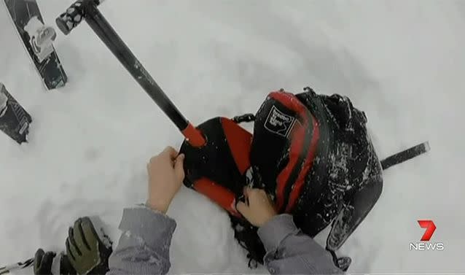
The red and black backpack has a width of 32 cm.
The camera is separated from the red and black backpack by 193 cm.
